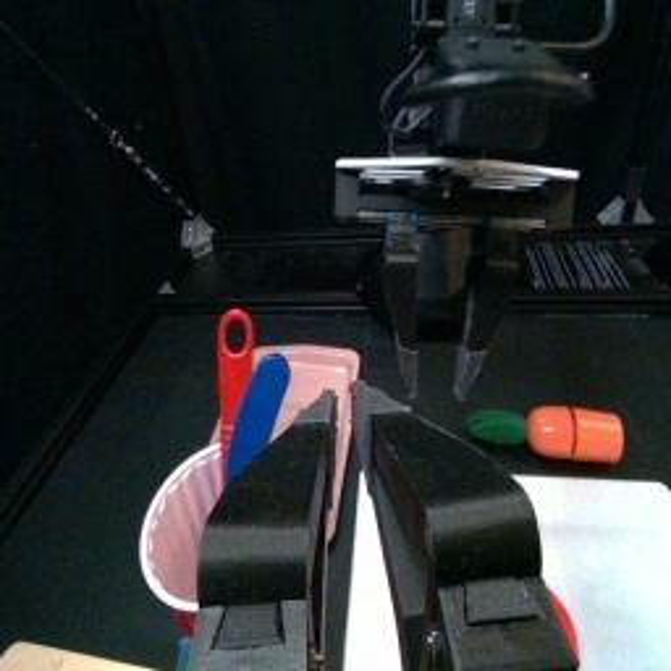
Which sits further from the lens, the point at (95, 530) or the point at (475, 638)?
the point at (95, 530)
How far is the point at (606, 454) to the point at (153, 252), in centimeters?
around 60.5 cm
Give me the direct distance from the point at (609, 349) to the point at (436, 585). (Unit: centimeters)
around 48.8 cm
Tell me the distance between the camera and the point at (606, 454). (Unit: centimeters)
around 34.9 cm
how about the point at (153, 252), is it farther than 80 cm from the camera
True or false?
false
Assess if the point at (436, 585) is at a larger distance from the camera than the point at (609, 349). True or false?
false
Is the point at (224, 402) out past 46 cm from the camera? True or false?
false
Taking depth into account, what's the distance between the point at (475, 638) and the point at (224, 402), in centimeters?
around 22.8 cm
